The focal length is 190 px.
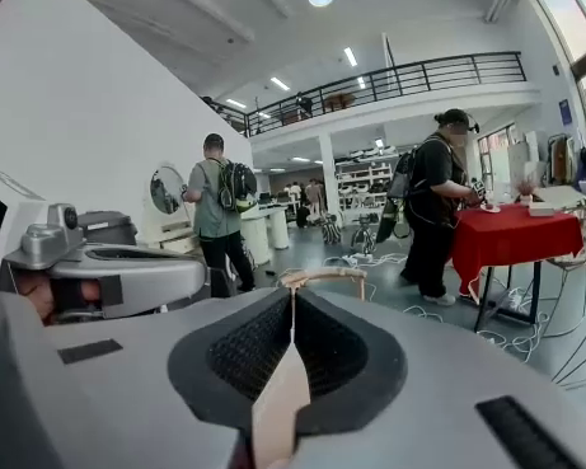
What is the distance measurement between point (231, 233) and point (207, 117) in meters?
2.08

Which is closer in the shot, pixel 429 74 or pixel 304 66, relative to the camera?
pixel 429 74

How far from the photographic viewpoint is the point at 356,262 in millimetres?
2548

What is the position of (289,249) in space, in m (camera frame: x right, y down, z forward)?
(-0.068, 0.275, 3.508)

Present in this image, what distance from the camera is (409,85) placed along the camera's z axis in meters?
3.28

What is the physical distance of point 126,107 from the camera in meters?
1.47

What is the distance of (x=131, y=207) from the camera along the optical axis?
5.598 feet

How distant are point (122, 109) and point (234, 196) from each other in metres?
1.73

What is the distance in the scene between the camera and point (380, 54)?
4346mm

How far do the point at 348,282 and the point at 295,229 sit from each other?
125.66 inches

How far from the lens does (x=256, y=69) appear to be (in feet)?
16.21

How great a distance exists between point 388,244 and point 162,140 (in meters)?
3.60

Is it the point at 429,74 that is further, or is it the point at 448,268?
the point at 429,74

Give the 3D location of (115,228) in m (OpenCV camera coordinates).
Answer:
(-1.186, 0.010, 1.039)

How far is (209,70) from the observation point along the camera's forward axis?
5.52 m

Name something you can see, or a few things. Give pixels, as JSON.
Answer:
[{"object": "red-clothed table", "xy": [514, 231]}]

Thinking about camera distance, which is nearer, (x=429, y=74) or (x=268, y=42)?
(x=429, y=74)

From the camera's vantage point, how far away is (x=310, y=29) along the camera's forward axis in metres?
3.71
